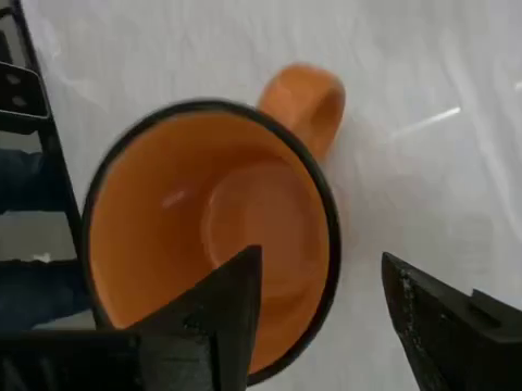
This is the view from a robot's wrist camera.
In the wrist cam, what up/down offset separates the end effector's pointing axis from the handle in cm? up 4.3
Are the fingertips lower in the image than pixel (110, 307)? no
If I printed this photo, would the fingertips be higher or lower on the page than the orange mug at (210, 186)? lower
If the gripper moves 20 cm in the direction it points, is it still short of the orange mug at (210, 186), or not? no
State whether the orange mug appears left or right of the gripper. left
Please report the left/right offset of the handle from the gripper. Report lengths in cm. left 0.3
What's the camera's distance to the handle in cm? 14.6
